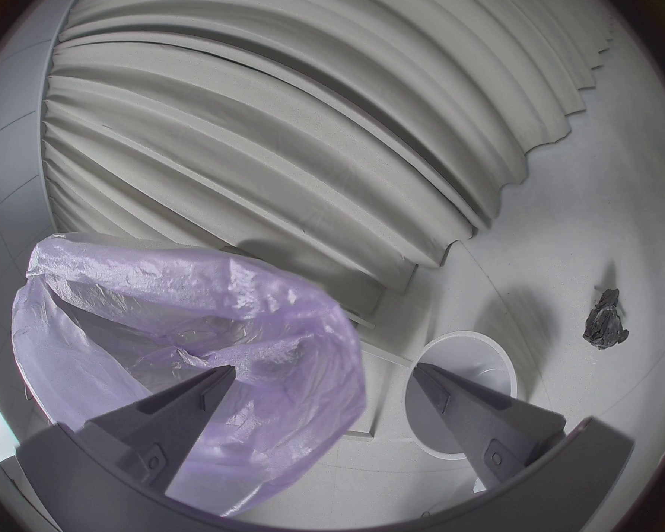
For the point at (253,154) versus the point at (216,198), the deeper object is the point at (216,198).
The vector from the point at (216,198) to the point at (439,191) has a length of 34 in.
Checking the point at (402,127) against the point at (210,235), the one with less depth is the point at (402,127).
The depth of the point at (427,287) is 30 in.
The range from the camera to the point at (416,115) is 17 in.
In camera coordinates, the point at (439,191) has a depth of 22 in.
Straight-line distance, the point at (427,287) to the point at (253,154): 33 in.
